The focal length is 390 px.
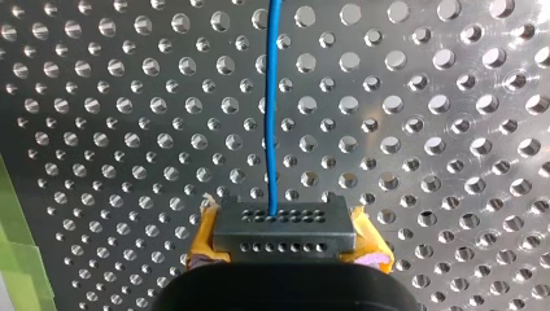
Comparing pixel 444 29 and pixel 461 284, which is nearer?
pixel 444 29

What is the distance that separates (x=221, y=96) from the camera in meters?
0.20

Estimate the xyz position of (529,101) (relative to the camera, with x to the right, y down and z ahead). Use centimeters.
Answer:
(11.0, -2.8, 17.0)

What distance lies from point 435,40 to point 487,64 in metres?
0.02

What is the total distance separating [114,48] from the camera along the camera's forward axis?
201 mm

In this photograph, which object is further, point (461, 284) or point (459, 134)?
point (461, 284)

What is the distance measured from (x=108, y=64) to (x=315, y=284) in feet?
0.58

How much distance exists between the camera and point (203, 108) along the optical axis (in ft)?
0.67

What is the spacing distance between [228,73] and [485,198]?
0.460 ft

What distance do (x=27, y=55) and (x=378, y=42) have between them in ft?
0.60

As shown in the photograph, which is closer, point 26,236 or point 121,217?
point 121,217

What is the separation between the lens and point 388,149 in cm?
19.3

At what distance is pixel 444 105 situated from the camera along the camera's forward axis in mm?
178

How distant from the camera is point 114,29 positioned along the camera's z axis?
0.20 metres

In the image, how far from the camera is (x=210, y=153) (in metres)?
0.21

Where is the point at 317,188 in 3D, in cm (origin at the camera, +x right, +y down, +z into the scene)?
(2.2, 1.2, 20.9)

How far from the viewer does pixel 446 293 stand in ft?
0.72

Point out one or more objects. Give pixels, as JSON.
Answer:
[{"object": "blue cable", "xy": [270, 110]}]
